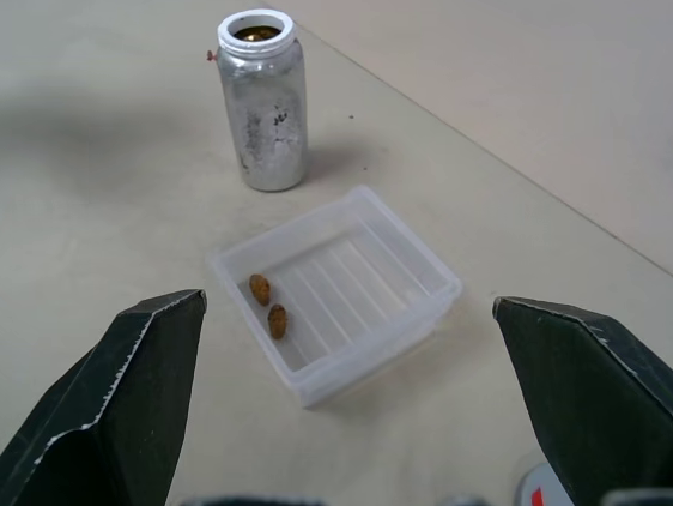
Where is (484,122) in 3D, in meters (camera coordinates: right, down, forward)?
(0.120, -0.106, 0.391)

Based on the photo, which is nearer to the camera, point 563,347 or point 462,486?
point 563,347

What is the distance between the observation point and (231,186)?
1.120ft

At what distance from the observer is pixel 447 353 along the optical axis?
0.851ft

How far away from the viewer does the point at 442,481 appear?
0.711ft

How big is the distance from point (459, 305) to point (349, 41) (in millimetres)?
315

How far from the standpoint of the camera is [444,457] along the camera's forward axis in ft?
0.734

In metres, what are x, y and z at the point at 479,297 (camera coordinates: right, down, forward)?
(0.084, 0.026, 0.281)

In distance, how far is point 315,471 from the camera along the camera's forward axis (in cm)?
21.9

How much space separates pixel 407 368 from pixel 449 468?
2.09 inches

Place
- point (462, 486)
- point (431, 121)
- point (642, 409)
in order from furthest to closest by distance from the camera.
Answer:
point (431, 121) > point (462, 486) > point (642, 409)

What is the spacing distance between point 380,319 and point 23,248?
0.237 meters

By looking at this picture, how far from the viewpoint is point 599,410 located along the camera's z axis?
0.237ft

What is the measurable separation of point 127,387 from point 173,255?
249 millimetres

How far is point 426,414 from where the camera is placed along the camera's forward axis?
9.35 inches

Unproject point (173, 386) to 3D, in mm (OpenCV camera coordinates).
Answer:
(-28, 23, 80)

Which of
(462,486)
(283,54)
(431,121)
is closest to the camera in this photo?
(462,486)

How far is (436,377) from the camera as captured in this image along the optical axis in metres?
0.251

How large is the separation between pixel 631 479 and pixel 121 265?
28.8cm

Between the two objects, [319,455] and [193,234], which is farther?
[193,234]

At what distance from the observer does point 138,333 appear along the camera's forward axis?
0.069m

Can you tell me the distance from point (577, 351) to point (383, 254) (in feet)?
0.740

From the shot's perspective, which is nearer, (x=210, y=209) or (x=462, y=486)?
(x=462, y=486)
